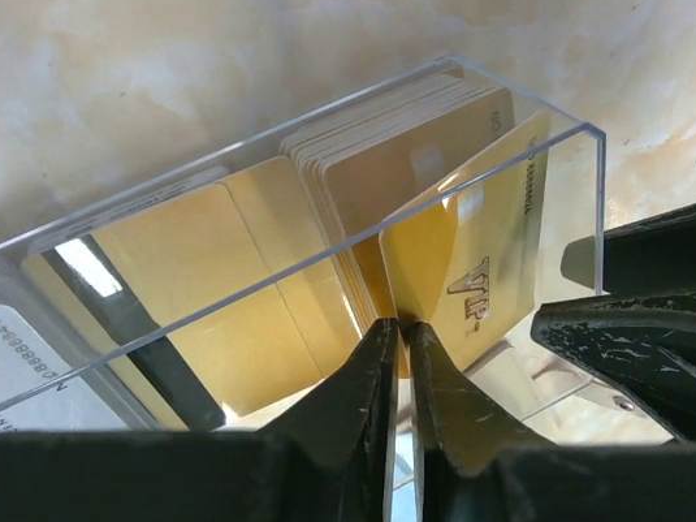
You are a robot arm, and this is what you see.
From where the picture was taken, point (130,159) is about six inches away.
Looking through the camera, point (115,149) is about six inches away.
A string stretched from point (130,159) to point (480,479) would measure five inches.
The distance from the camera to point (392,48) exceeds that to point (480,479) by five inches.
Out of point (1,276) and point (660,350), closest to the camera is point (660,350).
